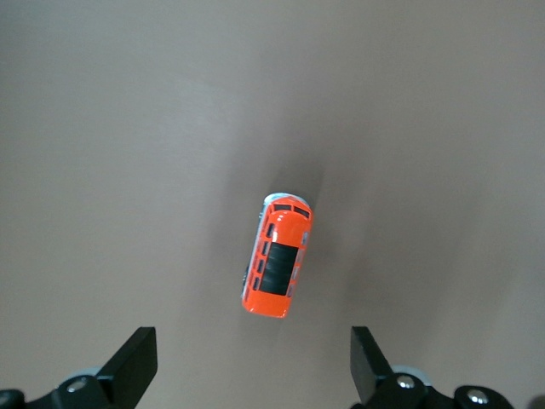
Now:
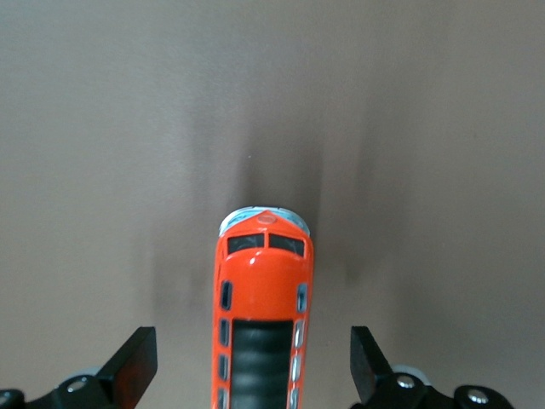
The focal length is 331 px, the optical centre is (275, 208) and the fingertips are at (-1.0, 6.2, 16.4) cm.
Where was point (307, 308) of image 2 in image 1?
[306, 245]
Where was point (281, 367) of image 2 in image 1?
[288, 270]
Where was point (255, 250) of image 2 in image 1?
[287, 211]
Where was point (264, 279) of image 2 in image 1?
[289, 225]
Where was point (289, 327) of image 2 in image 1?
[296, 250]
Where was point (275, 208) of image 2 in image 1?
[295, 195]
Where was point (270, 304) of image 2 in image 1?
[289, 238]
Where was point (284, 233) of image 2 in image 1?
[301, 207]
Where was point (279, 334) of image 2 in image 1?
[291, 252]
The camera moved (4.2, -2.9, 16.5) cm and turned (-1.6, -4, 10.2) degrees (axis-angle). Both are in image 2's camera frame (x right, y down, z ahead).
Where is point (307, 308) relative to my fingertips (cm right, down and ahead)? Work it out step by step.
Same point in image 1: (306, 245)
Lens distortion: small
With the camera's turn undone = (306, 245) rotated by (1.6, 4, -10.2) degrees = (335, 228)
Shift in y = 228 - 308 = -80 px
Pixels from centre = 228 - 208 = 20 px
Depth = (focal length * move down - pixels from centre * move ahead) / shift = (331 * (-2.9) - 20 * 16.5) / (-80) = (-959.9 - 330) / (-80) = -1289.9 / (-80) = 16.1 cm
Right of the camera = (x - centre x) * depth / focal length = (307 - 275) * 16.1 / 331 = 1.6 cm
Down from the camera = (y - centre y) * depth / focal length = (308 - 208) * 16.1 / 331 = 4.9 cm
Offset = (right, down, depth) - fingertips = (1.6, 4.9, 16.1) - (-1.0, 6.2, 16.4) = (2.6, -1.3, -0.3) cm
Would closing now pinch that exact spot? maybe
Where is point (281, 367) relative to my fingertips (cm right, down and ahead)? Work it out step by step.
Same point in image 1: (288, 270)
Lens distortion: small
With the camera's turn undone = (288, 270) rotated by (1.6, 4, -10.2) degrees = (321, 256)
Shift in y = 256 - 367 = -111 px
Pixels from centre = 256 - 208 = 48 px
Depth = (focal length * move down - pixels from centre * move ahead) / shift = (331 * (-2.9) - 48 * 16.5) / (-111) = (-959.9 - 792) / (-111) = -1751.9 / (-111) = 15.8 cm
Right of the camera = (x - centre x) * depth / focal length = (281 - 275) * 15.8 / 331 = 0.3 cm
Down from the camera = (y - centre y) * depth / focal length = (367 - 208) * 15.8 / 331 = 7.6 cm
Offset = (right, down, depth) - fingertips = (0.3, 7.6, 15.8) - (-1.0, 6.2, 16.4) = (1.3, 1.4, -0.6) cm
Would closing now pinch that exact spot? maybe
